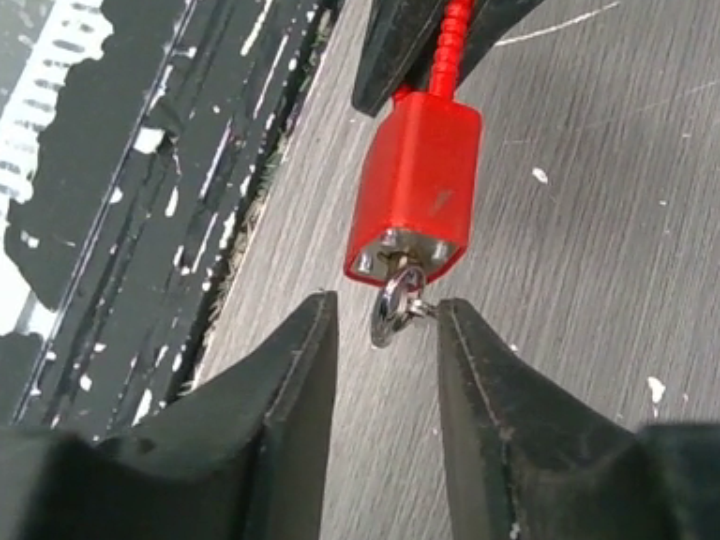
Need depth of the surface at (75, 254) from the camera.
A: 342mm
B: 202mm
C: 580mm
D: 119mm
-> A
Need depth of the surface at (394, 302) from the camera.
A: 142mm
B: 70mm
-> A
Need depth of the surface at (659, 167) from the camera.
A: 328mm
B: 546mm
C: 197mm
D: 909mm
-> A
Need depth of the surface at (338, 75) from the camera.
A: 349mm
B: 192mm
C: 635mm
-> A
Need depth of the surface at (312, 180) from the camera.
A: 173mm
B: 342mm
C: 45mm
D: 88mm
-> B
